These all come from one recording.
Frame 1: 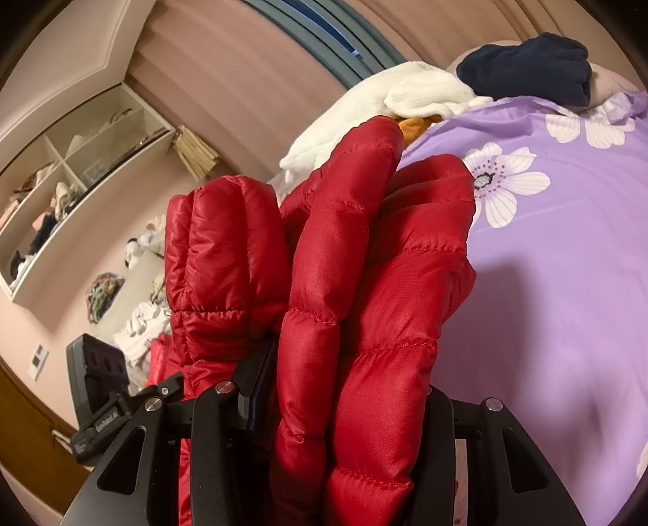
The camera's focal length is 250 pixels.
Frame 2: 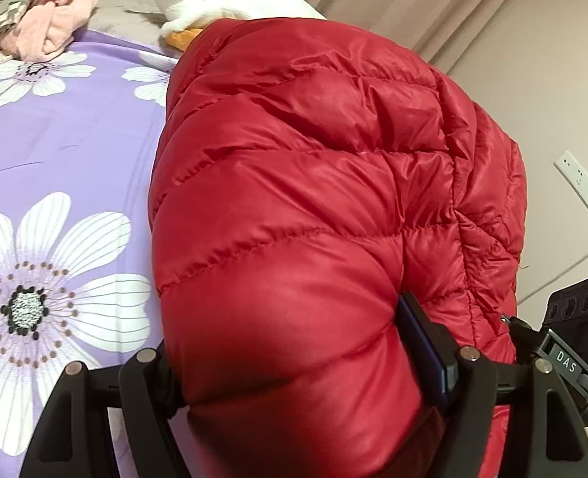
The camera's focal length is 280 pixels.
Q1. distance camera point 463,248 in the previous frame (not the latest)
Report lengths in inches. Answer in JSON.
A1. {"result_in": 3}

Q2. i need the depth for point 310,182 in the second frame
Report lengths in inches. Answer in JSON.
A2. {"result_in": 4}

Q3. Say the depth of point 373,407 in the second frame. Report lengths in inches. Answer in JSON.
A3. {"result_in": 3}

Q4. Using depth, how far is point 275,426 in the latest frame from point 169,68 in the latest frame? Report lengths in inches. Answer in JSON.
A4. {"result_in": 20}

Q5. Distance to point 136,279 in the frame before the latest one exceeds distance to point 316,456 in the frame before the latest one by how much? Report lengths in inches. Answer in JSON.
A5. {"result_in": 42}

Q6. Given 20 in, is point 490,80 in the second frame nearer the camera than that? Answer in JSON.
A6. {"result": false}

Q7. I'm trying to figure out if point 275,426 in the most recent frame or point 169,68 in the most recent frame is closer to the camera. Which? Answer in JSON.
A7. {"result": "point 275,426 in the most recent frame"}

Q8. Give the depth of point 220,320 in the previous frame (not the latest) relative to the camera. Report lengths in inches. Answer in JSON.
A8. {"result_in": 4}

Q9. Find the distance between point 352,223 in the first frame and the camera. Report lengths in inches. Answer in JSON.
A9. {"result_in": 3}

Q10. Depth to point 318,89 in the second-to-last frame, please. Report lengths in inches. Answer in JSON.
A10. {"result_in": 38}

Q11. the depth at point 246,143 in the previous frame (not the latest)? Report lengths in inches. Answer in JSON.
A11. {"result_in": 53}

